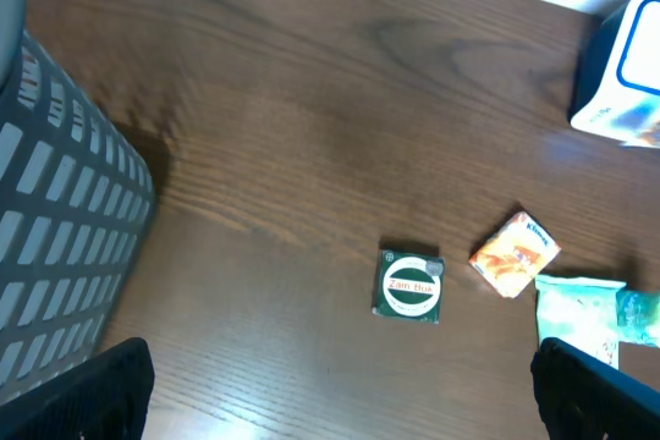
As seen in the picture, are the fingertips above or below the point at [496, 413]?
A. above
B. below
A
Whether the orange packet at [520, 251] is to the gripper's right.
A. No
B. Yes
B
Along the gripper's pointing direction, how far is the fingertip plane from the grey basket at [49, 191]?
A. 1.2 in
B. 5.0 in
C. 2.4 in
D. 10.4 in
B
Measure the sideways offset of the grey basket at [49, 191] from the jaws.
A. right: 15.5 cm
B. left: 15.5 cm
B
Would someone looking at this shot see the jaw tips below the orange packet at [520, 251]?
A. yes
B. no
A
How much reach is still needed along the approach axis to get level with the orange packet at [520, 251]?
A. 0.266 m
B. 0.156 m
A
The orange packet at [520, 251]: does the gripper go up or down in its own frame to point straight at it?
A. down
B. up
A
